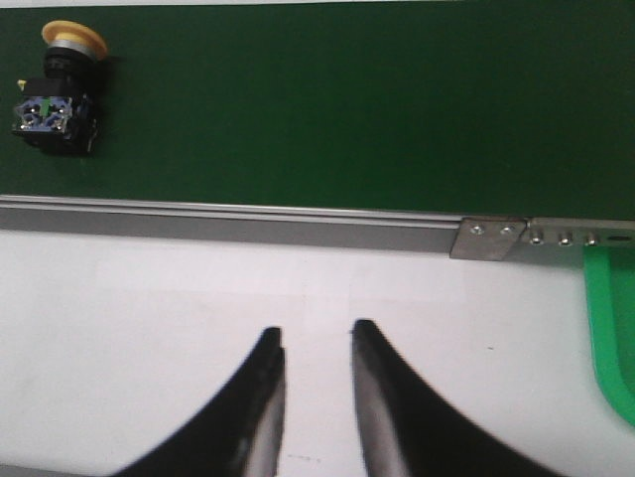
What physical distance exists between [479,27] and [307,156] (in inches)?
5.49

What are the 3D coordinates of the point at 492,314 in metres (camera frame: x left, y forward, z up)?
(-0.111, 0.317, -0.056)

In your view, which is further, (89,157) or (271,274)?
(271,274)

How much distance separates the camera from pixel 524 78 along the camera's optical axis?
11.66 inches

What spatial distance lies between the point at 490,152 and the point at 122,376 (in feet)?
0.80

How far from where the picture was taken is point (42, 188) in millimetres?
307

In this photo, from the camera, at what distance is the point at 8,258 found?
14.57 inches

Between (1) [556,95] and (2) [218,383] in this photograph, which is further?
(2) [218,383]

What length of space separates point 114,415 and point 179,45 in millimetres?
300

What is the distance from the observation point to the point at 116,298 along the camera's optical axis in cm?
35.0

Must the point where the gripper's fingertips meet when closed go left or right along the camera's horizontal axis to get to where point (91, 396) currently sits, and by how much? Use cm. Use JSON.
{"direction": "left", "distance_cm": 4.0}

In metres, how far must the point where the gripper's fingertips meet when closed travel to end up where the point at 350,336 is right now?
0.21

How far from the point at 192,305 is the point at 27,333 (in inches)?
4.71

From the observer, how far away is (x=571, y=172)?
272 millimetres

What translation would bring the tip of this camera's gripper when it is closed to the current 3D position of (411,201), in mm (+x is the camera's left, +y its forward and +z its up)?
(-50, 159, 47)

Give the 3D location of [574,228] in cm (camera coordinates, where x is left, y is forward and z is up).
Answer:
(-13.5, 26.1, 0.0)

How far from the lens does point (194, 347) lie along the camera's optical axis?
0.33m

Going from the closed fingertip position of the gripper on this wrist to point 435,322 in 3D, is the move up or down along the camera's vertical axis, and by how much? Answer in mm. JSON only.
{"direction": "down", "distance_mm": 30}

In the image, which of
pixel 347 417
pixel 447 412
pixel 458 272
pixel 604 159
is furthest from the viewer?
pixel 458 272

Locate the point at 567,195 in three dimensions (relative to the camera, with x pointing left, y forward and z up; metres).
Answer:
(-0.134, 0.267, 0.018)

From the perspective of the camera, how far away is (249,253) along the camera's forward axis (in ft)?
1.15

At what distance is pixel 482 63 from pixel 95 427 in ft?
0.97

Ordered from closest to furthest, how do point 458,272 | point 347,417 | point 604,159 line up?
point 604,159, point 347,417, point 458,272

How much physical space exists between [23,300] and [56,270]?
30 millimetres

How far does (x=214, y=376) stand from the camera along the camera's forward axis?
32.2 cm

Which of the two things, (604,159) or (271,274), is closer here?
(604,159)

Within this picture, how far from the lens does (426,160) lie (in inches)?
11.18
